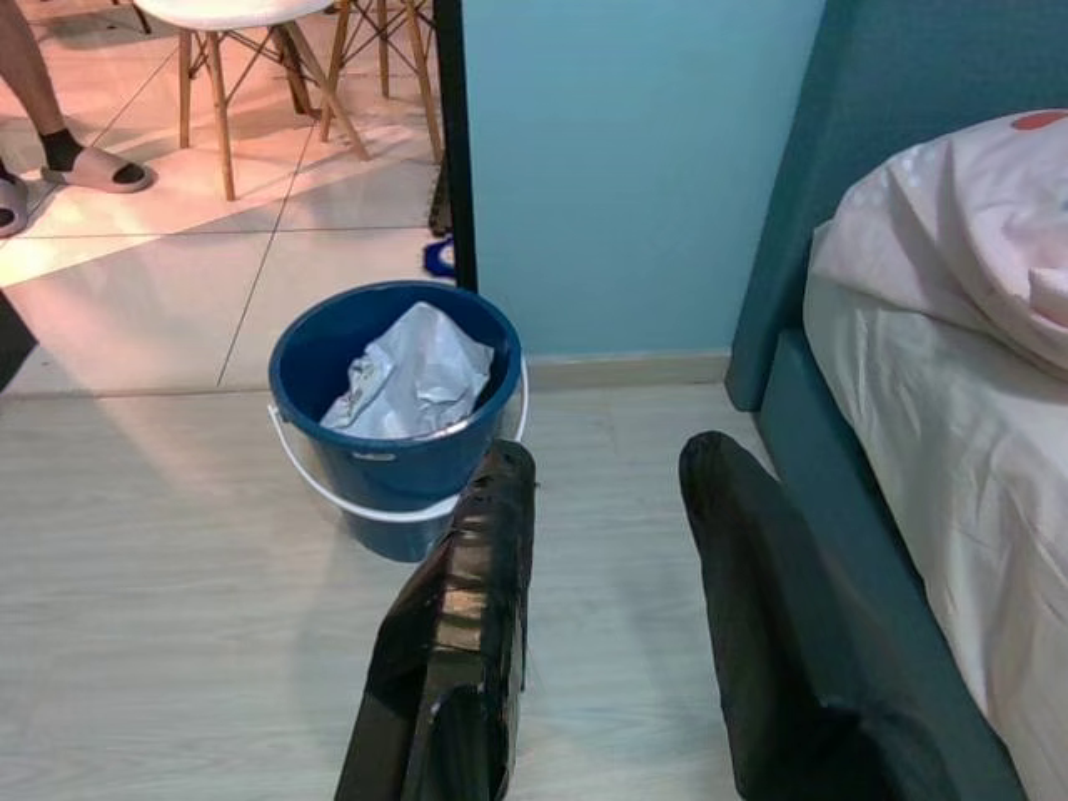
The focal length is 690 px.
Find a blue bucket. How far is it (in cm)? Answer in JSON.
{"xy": [394, 488], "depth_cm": 80.9}
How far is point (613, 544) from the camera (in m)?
0.997
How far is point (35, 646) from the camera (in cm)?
88.9
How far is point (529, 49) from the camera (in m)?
0.802
